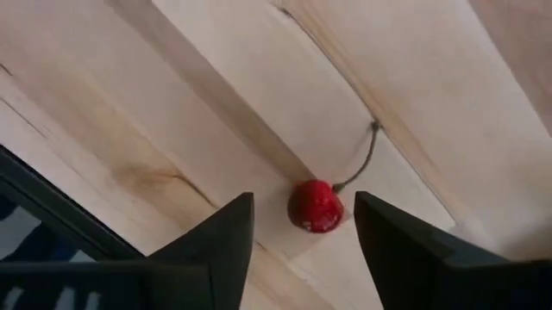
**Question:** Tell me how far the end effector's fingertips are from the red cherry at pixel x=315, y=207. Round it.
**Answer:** The red cherry at pixel x=315, y=207 is 1 centimetre away.

